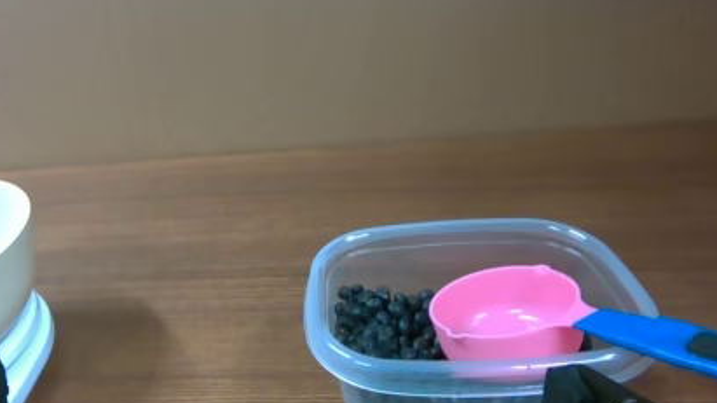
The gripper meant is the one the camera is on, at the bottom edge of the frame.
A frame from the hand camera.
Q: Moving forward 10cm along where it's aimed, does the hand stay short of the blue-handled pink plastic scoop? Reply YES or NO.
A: YES.
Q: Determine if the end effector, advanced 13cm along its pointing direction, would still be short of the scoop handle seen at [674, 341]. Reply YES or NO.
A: NO.
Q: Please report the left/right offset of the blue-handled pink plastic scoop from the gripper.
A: 11.8cm right.
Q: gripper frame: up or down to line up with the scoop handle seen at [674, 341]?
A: Down.
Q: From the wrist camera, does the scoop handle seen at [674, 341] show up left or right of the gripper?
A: Right.
